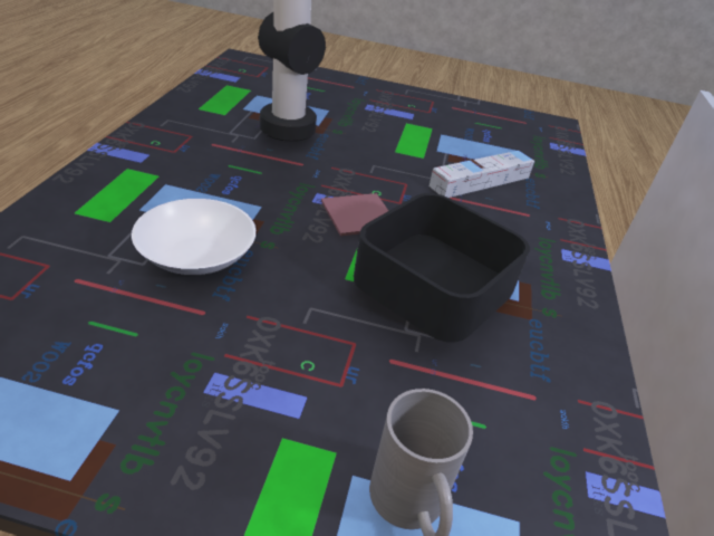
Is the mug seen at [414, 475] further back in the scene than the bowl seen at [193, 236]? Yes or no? no
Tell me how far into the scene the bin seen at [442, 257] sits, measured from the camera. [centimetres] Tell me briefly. Close to 81cm.
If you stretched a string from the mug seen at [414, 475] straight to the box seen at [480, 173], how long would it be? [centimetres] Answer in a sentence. It comes to 63cm.
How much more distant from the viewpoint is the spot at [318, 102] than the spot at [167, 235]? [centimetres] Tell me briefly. Estimated 43cm.
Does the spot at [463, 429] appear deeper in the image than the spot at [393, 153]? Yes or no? no
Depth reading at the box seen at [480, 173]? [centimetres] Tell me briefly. 96cm from the camera.
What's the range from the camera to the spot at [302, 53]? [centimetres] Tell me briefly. 95cm or so.
